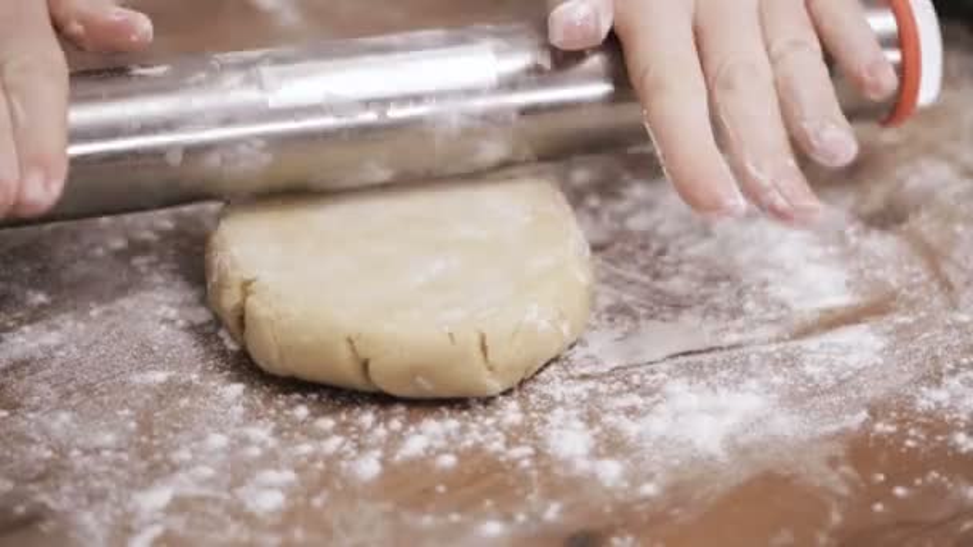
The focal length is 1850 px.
what length is the dough located at <405, 285>
A) 0.103 m
B) 0.210 m
=> A) 0.103 m
What depth does the camera see the dough located at <405, 285> at?
A) 0.912 m
B) 0.498 m
C) 1.669 m
=> B) 0.498 m
